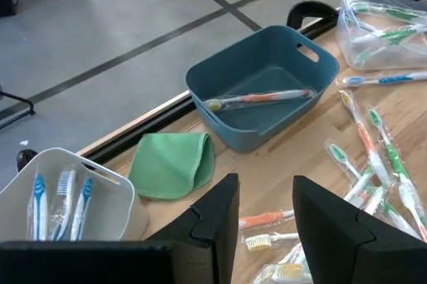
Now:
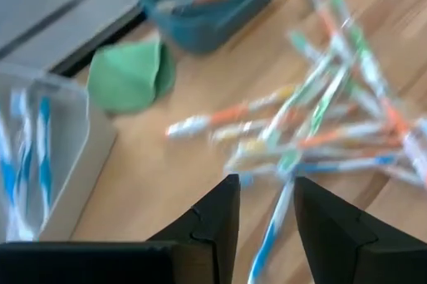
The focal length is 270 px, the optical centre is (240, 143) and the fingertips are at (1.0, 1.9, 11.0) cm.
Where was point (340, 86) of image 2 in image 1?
[378, 209]
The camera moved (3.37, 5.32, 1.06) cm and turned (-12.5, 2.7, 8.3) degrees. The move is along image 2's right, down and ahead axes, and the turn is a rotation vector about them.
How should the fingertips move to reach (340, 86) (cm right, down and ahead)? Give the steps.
In image 1: (378, 209)
Lens distortion: small
Corrected for the turn = (378, 209) rotated by (12.5, -2.7, -8.3) degrees = (363, 130)
Disparity in y = 130 - 86 = 44 px
Pixels from centre = 130 - 143 = -13 px
Depth = (focal length · move down - pixels from centre · move ahead) / disparity = (270 · 5.32 - (-13) · 1.06) / 44 = (1436.4 - (-13.78)) / 44 = 1450.18 / 44 = 33.0 cm
Right of the camera = (x - centre x) · depth / focal length = (340 - 240) · 33.0 / 270 = 12.2 cm
Down from the camera = (y - centre y) · depth / focal length = (86 - 143) · 33.0 / 270 = -7.0 cm
Offset = (right, down, depth) - fingertips = (12.2, -7.0, 33.0) - (1.0, 1.9, 11.0) = (11.2, -8.9, 22.0) cm
Would closing now pinch that exact spot? no
